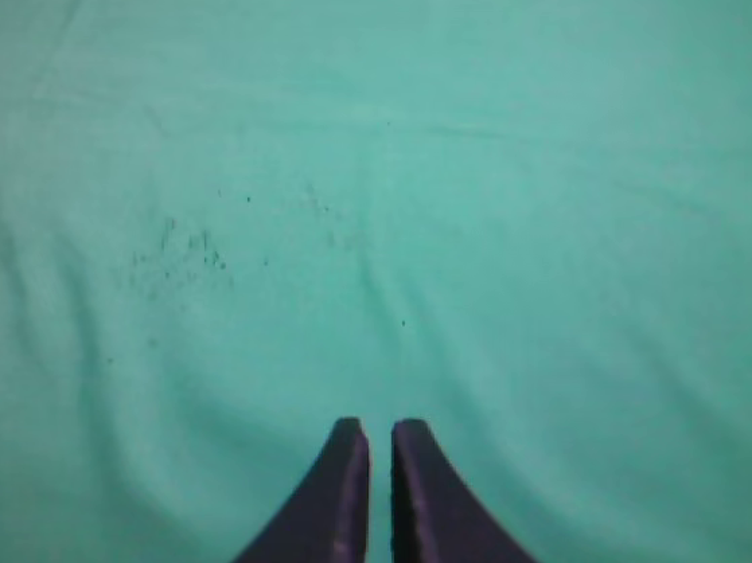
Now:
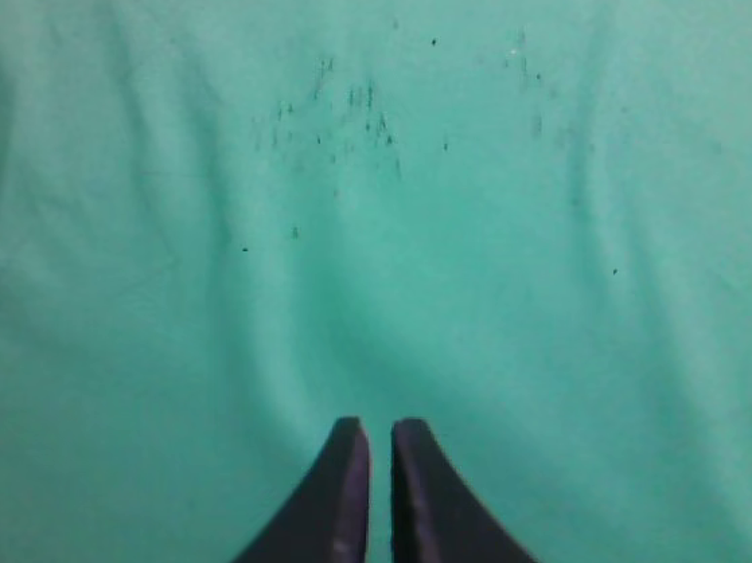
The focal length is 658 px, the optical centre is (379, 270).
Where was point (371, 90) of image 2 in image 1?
[206, 235]
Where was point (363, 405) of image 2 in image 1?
[218, 462]
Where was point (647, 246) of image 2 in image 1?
[422, 302]
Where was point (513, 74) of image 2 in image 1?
[308, 209]
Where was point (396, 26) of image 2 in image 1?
[220, 192]
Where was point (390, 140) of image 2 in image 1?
[224, 266]
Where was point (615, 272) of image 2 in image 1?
[403, 323]
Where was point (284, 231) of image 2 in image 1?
[143, 343]
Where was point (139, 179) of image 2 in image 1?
[20, 327]
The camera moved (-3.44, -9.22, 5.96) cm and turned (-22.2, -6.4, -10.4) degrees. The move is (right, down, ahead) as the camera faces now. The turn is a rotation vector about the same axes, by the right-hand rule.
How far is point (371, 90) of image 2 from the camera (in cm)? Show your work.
Match in image 1: (206, 235)
Lens distortion: small
Corrected for the turn = (206, 235) rotated by (22.2, 6.4, 10.4) degrees = (303, -63)
Shift in y = -63 - 90 = -153 px
Pixels from centre = -63 - 270 = -333 px
Depth = (focal length * move down - pixels from centre * move ahead) / shift = (658 * (-9.22) - (-333) * 5.96) / (-153) = (-6066.76 - (-1984.68)) / (-153) = -4082.08 / (-153) = 26.7 cm
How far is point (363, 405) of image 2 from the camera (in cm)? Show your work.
Match in image 1: (218, 462)
Lens distortion: small
Corrected for the turn = (218, 462) rotated by (22.2, 6.4, 10.4) degrees = (290, 177)
Shift in y = 177 - 405 = -228 px
Pixels from centre = 177 - 270 = -93 px
Depth = (focal length * move down - pixels from centre * move ahead) / shift = (658 * (-9.22) - (-93) * 5.96) / (-228) = (-6066.76 - (-554.28)) / (-228) = -5512.48 / (-228) = 24.2 cm
